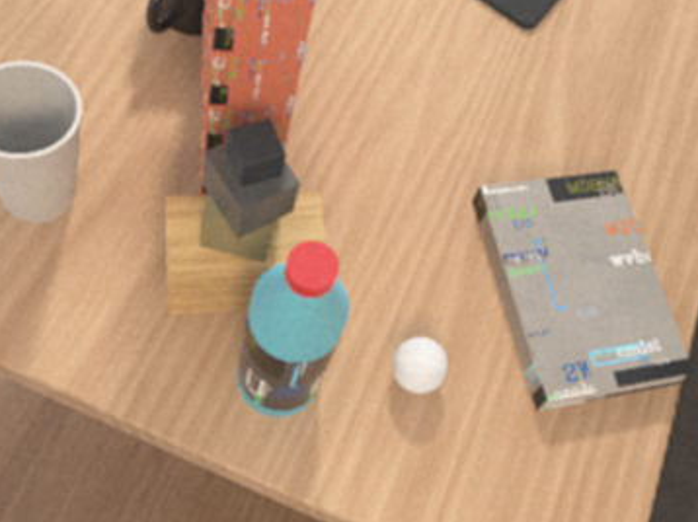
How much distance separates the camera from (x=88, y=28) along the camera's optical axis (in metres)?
0.840

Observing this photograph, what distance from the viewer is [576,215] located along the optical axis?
0.809m

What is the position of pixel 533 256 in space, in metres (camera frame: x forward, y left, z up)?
(0.786, -0.144, 0.004)

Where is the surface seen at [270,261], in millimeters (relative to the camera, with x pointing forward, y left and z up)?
(694, 54, 0)

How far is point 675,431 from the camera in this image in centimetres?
100.7

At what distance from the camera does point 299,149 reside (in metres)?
0.823

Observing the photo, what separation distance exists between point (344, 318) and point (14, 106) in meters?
0.292

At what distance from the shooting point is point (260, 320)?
1.989 feet

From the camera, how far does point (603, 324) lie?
0.770m

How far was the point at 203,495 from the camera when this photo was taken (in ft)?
5.289

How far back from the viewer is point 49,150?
0.660m

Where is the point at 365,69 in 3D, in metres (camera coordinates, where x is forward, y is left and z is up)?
(0.868, -0.014, 0.166)

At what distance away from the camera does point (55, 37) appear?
0.831 m
